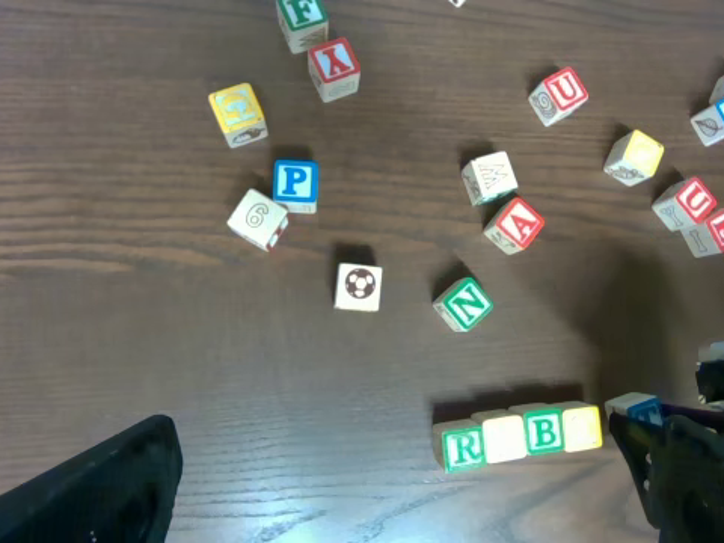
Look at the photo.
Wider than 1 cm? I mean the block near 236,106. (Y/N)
Y
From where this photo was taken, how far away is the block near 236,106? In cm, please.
33.9 cm
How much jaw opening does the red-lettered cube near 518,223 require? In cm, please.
3.4 cm
